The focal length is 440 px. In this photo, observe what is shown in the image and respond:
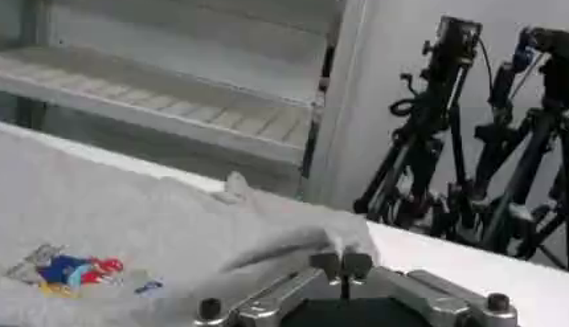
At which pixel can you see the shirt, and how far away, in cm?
(99, 215), 46.0 cm

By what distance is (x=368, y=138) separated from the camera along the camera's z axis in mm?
1373

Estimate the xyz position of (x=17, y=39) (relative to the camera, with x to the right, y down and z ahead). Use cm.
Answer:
(-77.5, -36.3, 136.3)

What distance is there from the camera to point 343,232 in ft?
1.658

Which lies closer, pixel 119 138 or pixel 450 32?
pixel 450 32

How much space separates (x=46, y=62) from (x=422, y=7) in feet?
3.502

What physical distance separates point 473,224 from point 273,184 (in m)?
0.588

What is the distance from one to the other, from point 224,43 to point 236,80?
0.360 ft

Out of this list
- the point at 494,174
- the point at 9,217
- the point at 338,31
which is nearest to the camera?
the point at 9,217

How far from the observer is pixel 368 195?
128.9 cm

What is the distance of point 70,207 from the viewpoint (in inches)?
18.28

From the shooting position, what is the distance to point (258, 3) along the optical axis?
1.241 meters

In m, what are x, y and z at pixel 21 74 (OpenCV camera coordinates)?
(-0.618, -0.209, 1.101)

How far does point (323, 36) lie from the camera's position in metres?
1.222

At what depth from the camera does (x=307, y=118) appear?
3.866 feet

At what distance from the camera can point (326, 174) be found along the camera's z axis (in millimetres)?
1373

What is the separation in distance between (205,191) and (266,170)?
2.620 ft

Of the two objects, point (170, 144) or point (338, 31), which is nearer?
point (338, 31)
